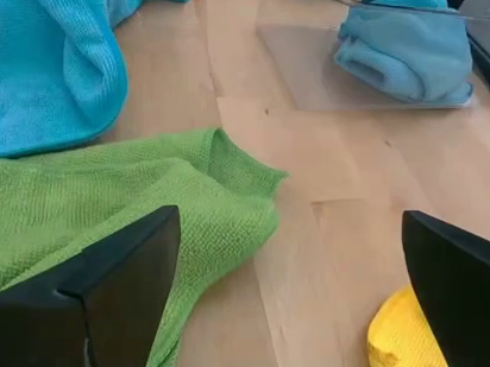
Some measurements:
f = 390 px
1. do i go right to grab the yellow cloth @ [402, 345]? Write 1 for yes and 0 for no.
1
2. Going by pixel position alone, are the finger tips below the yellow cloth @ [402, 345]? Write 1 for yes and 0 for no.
0
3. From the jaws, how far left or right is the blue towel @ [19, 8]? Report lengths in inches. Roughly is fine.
6 inches to the left
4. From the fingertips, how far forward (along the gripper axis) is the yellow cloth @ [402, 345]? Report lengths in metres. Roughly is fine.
0.05 metres
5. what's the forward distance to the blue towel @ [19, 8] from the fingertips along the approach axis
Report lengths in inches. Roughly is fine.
6 inches
